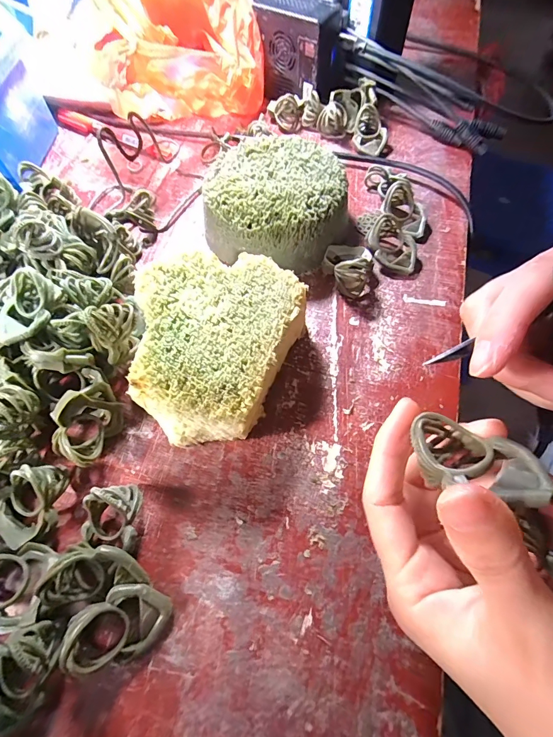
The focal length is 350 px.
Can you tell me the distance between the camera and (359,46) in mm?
312

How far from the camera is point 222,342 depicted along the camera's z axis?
0.190 m

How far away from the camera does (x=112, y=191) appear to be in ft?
1.029

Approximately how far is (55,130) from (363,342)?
1.216 ft

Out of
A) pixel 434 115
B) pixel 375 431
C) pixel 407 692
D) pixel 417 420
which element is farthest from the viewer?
pixel 434 115

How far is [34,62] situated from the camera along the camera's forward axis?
36.7 centimetres

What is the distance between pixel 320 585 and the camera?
0.566 ft

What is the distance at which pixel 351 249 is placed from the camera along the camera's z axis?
0.257m

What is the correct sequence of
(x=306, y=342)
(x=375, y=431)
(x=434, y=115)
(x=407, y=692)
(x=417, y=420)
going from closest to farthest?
1. (x=417, y=420)
2. (x=407, y=692)
3. (x=375, y=431)
4. (x=306, y=342)
5. (x=434, y=115)

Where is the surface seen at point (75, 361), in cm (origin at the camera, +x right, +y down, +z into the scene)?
(-11.3, -0.4, 20.0)

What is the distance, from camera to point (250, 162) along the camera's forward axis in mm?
259

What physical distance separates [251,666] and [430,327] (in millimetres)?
214

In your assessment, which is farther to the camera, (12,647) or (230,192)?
(230,192)

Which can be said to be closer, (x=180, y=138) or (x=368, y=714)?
(x=368, y=714)

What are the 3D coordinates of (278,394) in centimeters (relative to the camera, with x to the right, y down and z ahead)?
(0.1, 1.6, 22.1)

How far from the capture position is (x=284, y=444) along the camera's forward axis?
0.205m

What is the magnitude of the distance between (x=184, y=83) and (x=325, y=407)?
11.43 inches

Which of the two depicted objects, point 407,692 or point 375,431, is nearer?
point 407,692

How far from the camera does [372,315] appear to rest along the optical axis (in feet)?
0.807

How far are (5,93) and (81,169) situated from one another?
68 mm

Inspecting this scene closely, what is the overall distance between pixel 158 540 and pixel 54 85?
46.0cm

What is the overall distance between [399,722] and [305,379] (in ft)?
0.538

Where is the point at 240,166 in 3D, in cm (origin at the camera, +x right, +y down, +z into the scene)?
(-2.6, -14.8, 25.9)
